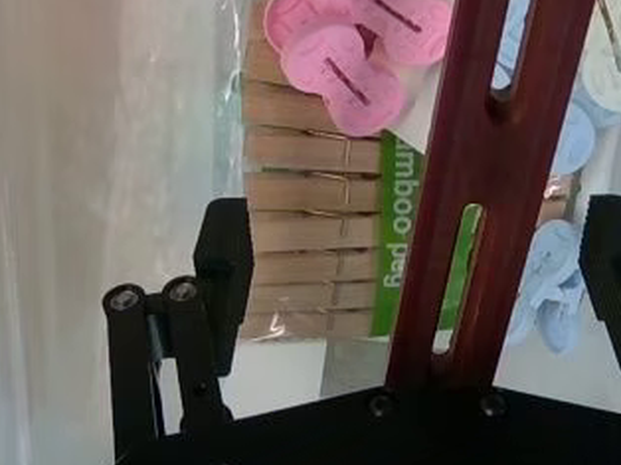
Q1. Camera distance of the surface at [329, 430]? Give it in millimetres. Roughly is fine. Just the number.
A1. 124

Q2. Say the depth of the surface at [408, 92]. Give it in millimetres. Roughly is fine. Just the number.
A2. 258

Q3. What's the depth to the surface at [534, 301]? Give it in millimetres. Roughly is fine. Just the number.
A3. 296

Q4. Which object has the greater depth, the surface at [307, 454] or the surface at [404, 82]?
A4. surface at [404, 82]

Q5. How far are the surface at [534, 301] and the surface at [307, 454] from each other? Give it in millimetres. Roughly is fine. Just the number.
A5. 195

Q6. Need depth of the surface at [313, 242] from the camera. Give it in millimetres. Roughly is fine. Just the number.
A6. 292

Q7. Does the gap between the lens and the surface at [552, 281] exceed 100 mm?
A7. yes

Q8. How far is it from the surface at [552, 281] over to the surface at [404, 82]? Give it in millimetres. Roughly is fine. Just the number.
A8. 99

